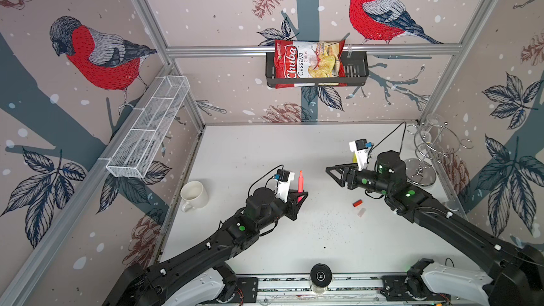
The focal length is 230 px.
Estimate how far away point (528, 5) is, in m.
0.68
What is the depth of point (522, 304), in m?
0.39
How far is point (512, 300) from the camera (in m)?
0.40
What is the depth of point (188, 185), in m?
0.89
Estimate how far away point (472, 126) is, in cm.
88.9
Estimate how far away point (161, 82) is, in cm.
88.8
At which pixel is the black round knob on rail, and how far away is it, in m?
(321, 274), 0.672 m
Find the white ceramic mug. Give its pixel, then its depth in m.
(195, 195), 0.874 m
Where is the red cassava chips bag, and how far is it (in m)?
(293, 58), 0.891 m
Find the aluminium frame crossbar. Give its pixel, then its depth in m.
(170, 50), 0.937 m
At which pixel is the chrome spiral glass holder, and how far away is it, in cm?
(431, 141), 98.2 cm
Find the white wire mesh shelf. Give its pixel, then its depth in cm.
(135, 154), 71.7 cm
